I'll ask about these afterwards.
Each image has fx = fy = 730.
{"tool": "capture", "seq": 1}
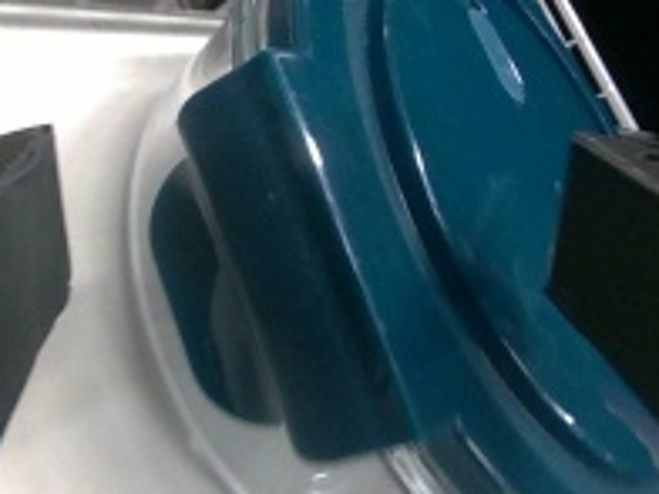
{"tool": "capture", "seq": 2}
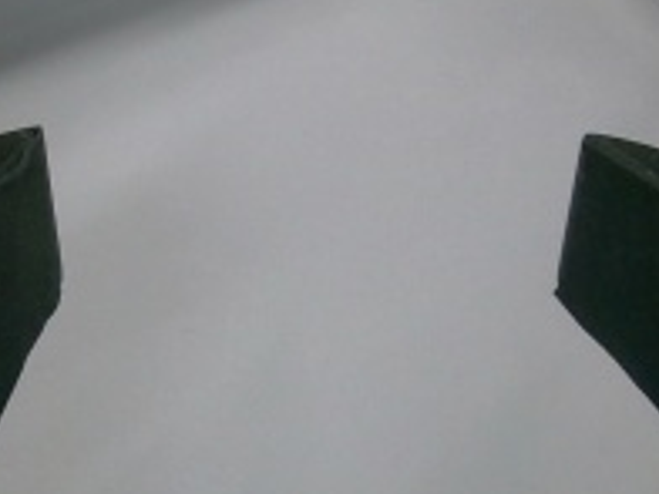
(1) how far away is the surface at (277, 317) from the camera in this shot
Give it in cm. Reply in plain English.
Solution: Depth: 22.8cm.
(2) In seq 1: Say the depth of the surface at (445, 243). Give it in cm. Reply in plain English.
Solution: It's roughly 9.9cm from the lens.
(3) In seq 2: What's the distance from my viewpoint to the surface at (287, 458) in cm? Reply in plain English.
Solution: 20.9cm from the camera.
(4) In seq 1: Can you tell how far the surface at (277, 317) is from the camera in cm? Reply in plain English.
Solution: Somewhere near 8.5cm.
